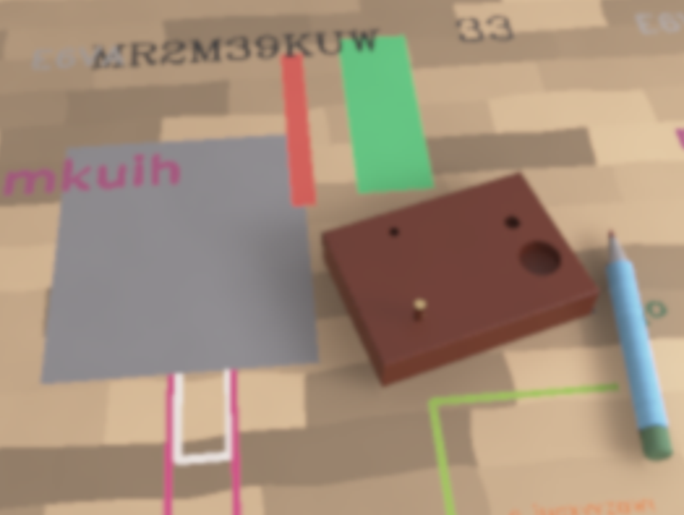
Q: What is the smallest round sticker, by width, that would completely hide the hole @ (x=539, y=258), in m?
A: around 0.019 meters
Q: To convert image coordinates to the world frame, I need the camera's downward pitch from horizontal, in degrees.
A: around 55°
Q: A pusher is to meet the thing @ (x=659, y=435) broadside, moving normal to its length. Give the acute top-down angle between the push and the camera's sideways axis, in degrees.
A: around 0°
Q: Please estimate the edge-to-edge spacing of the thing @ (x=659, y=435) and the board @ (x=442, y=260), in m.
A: around 0.009 meters
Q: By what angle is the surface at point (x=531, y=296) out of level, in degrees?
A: around 1°
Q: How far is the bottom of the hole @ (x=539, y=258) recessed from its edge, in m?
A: around 0.008 meters
